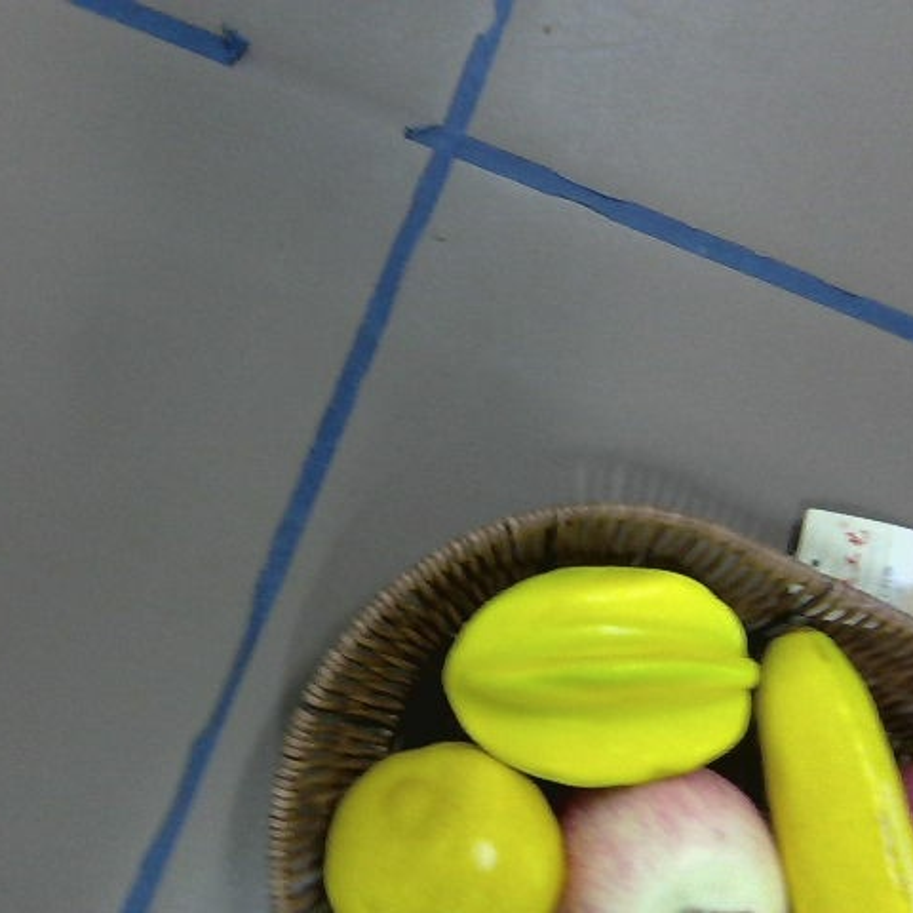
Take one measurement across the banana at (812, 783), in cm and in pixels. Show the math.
Physical span ≈ 4.0 cm
Endpoints: (767, 795), (894, 764)
Apparent span = √((894 − 767)² + (795 − 764)²) = 131 px
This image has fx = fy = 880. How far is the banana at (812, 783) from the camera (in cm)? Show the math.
Distance = focal length × physical span / apparent span = 880 × 4.0 / 131 = 26.9 cm
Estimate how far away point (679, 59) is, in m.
0.355
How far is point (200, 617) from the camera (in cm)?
34.2
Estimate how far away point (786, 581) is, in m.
0.310
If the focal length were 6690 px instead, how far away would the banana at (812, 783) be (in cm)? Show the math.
Distance = focal length × physical span / apparent span = 6690 × 4.0 / 131 = 204.3 cm
